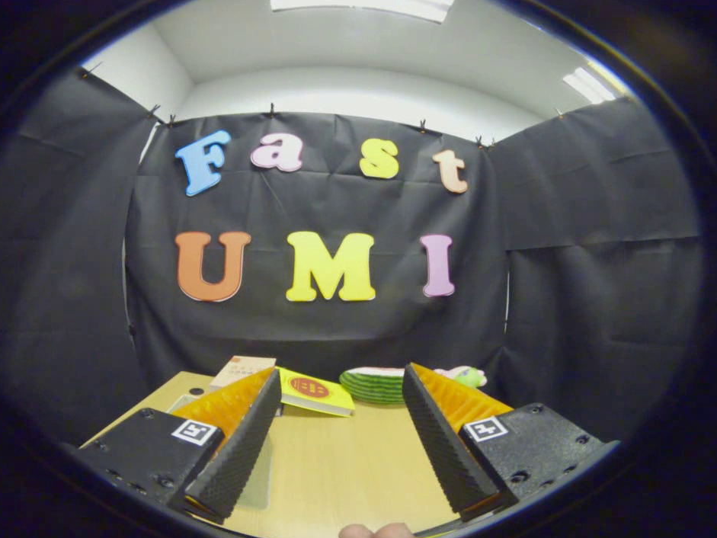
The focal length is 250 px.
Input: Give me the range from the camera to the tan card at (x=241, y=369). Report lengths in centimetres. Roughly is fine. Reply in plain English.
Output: Measured from the camera, the tan card at (x=241, y=369) is 67 centimetres away.
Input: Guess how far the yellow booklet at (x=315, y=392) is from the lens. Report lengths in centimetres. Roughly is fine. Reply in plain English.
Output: The z-distance from the camera to the yellow booklet at (x=315, y=392) is 65 centimetres.
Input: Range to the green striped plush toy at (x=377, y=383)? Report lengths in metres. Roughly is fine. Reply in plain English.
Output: In camera coordinates, the green striped plush toy at (x=377, y=383) has a depth of 0.66 metres.
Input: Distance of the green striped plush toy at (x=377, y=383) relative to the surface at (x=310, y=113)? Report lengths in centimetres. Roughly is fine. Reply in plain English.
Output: The estimated distance from the green striped plush toy at (x=377, y=383) to the surface at (x=310, y=113) is 142 centimetres.
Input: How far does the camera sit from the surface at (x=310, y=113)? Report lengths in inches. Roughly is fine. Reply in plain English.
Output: The estimated depth of the surface at (x=310, y=113) from the camera is 41 inches.
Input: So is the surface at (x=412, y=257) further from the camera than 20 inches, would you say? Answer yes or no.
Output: yes
